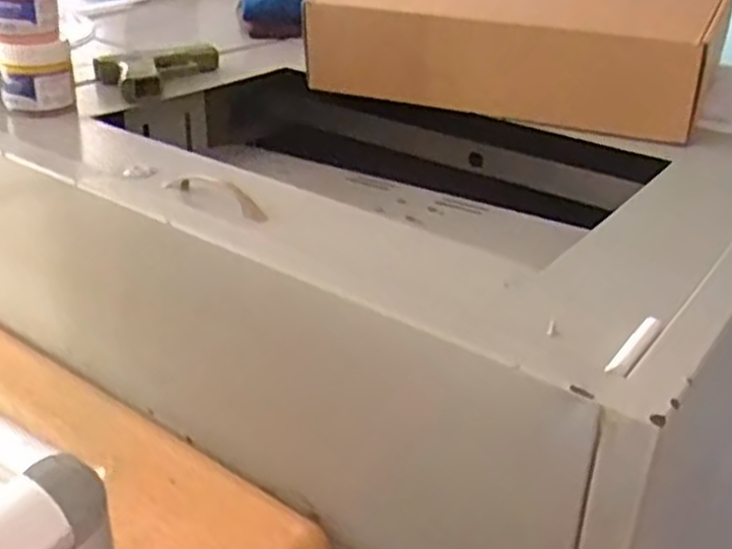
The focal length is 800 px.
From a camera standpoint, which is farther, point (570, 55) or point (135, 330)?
point (570, 55)

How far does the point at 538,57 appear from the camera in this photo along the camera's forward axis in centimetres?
61.9

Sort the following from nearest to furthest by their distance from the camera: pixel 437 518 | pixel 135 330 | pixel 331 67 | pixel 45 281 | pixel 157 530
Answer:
1. pixel 437 518
2. pixel 157 530
3. pixel 135 330
4. pixel 45 281
5. pixel 331 67

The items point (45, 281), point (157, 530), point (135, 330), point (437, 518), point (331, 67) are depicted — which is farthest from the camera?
point (331, 67)

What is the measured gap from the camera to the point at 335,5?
68.6 cm

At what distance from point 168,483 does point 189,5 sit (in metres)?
0.830

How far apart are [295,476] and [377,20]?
0.392m

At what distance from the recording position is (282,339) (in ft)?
1.422

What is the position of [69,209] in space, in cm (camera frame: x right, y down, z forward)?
(-18.8, -4.1, 51.4)

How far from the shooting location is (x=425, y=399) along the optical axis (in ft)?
1.273

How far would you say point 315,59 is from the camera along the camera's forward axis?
0.721 metres

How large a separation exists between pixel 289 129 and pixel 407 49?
11.96 inches

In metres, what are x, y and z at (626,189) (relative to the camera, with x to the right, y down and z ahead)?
(0.239, -0.078, 0.715)

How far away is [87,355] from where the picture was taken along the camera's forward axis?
57.3cm

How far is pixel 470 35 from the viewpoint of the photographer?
635 mm

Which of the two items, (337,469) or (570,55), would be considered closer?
(337,469)

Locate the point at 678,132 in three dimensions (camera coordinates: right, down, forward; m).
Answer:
(0.244, -0.111, 0.608)

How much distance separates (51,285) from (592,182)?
470 mm

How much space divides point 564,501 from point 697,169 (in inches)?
13.59

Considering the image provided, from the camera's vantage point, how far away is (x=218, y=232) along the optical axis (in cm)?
45.2

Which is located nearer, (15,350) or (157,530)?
(157,530)

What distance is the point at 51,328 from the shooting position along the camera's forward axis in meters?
0.594

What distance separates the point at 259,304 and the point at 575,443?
0.184 metres
